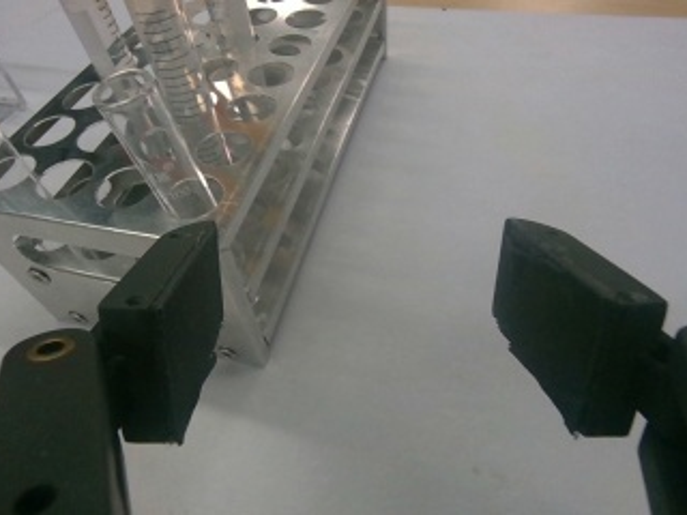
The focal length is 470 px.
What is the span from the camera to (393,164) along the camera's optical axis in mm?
257

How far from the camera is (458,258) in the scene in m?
0.214

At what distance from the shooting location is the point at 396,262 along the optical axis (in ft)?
0.703

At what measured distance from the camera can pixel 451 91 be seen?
29.8 centimetres

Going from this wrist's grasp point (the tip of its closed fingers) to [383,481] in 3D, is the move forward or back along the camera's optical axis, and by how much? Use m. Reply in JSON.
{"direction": "forward", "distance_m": 0.044}

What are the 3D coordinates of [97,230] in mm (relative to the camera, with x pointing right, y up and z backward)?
(-74, 8, -136)

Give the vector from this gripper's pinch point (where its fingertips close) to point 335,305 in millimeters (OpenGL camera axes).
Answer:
(-8, -14, -89)

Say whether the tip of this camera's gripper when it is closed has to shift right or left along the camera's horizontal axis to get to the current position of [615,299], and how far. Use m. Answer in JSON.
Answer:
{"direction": "right", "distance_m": 0.036}

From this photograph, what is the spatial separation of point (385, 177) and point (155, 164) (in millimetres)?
149

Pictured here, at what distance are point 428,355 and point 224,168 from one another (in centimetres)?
10.4

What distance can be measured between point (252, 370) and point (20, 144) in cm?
12.0

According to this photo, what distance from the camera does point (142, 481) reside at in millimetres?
159

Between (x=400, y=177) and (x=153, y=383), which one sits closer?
(x=153, y=383)

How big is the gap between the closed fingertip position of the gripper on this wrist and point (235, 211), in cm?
4.8

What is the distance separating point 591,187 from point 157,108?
0.210m

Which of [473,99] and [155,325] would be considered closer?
[155,325]

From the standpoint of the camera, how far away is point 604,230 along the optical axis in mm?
220

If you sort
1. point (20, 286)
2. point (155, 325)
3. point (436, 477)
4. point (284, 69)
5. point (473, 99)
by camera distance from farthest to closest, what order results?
point (473, 99) → point (20, 286) → point (284, 69) → point (436, 477) → point (155, 325)

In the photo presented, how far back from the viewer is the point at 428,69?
1.038ft

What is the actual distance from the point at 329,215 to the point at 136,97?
134 millimetres

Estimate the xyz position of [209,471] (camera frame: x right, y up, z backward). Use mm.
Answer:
(-47, -75, -161)

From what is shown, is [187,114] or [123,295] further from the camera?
[187,114]

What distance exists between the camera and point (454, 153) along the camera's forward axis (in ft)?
0.853

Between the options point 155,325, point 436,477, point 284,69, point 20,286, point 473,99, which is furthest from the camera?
point 473,99

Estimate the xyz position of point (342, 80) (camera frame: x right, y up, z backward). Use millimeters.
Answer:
(-1, 88, -232)

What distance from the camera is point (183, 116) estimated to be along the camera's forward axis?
167 millimetres

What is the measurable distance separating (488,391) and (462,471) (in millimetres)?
31
